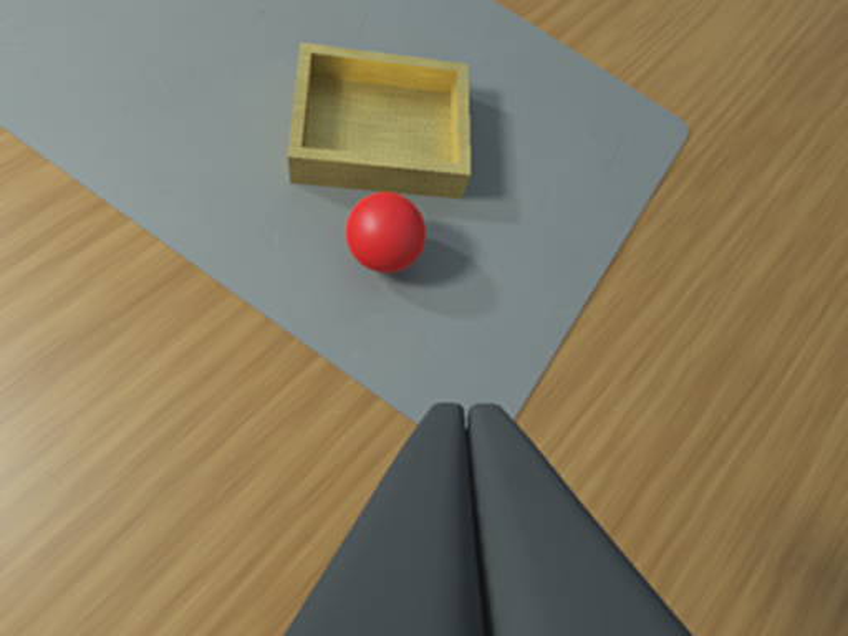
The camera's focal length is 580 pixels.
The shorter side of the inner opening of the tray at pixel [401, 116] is 6.3 cm.
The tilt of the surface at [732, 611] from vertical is 90°.
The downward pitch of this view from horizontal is 67°.
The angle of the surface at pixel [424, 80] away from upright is 1°.
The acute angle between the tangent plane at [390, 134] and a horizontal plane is 0°.
